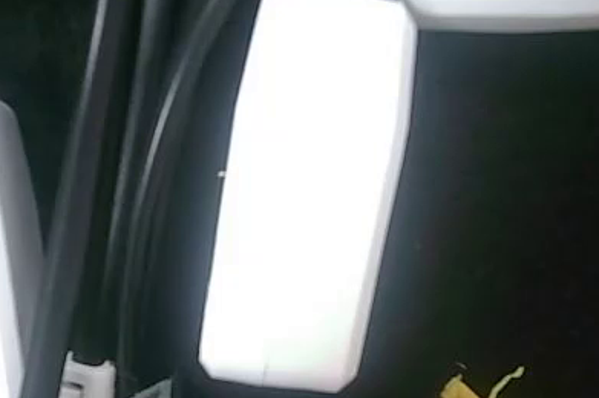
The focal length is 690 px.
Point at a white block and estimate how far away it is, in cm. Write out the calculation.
Pixel: (302, 193)
Endpoints: (228, 152), (397, 182)
Span in pixels = √((397 − 228)² + (182 − 152)²) = 172 px
Actual span ≈ 2.0 cm
Depth = focal length × actual span ÷ span in pixels = 690 × 2.0 ÷ 172 = 8.0 cm
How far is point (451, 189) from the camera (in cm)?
11.4
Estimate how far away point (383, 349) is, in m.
0.121
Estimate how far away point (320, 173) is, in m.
0.082
